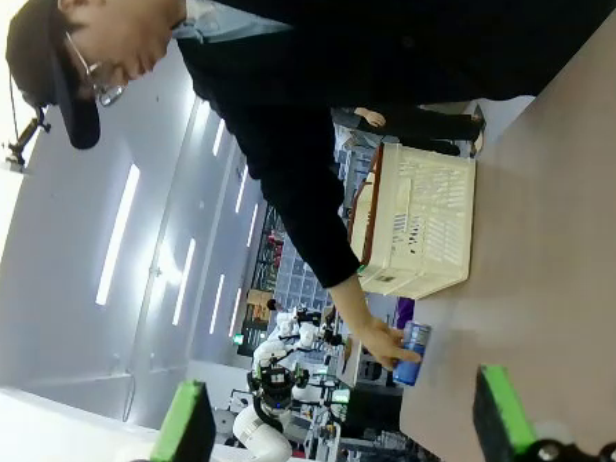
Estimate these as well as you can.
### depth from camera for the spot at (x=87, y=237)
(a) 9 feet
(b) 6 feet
a

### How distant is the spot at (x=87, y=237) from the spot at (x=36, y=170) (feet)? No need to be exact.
2 feet

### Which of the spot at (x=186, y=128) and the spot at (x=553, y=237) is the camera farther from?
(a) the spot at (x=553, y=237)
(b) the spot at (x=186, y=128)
b

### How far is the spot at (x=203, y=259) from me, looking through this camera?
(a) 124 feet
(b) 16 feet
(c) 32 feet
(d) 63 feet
b

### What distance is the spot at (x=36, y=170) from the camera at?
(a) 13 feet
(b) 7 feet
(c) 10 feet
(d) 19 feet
b

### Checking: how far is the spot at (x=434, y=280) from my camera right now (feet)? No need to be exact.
3 feet

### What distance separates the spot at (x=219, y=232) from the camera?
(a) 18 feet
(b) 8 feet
a

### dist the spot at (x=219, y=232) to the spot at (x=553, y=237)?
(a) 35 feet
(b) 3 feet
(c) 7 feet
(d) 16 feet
d

